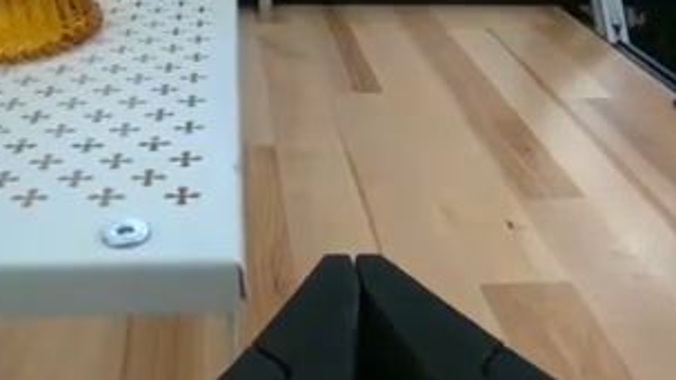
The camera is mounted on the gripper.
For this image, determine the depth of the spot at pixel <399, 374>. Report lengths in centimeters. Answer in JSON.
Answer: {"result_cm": 7.9}
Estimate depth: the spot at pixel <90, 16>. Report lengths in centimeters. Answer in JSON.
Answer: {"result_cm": 23.6}
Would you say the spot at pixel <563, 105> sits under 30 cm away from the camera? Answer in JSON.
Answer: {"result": false}
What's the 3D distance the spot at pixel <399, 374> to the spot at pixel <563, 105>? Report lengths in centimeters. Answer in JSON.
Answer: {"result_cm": 52.0}
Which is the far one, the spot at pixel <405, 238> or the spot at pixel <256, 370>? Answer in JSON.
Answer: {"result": "spot at pixel <405, 238>"}
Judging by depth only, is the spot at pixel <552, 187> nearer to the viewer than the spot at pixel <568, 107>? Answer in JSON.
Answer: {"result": true}
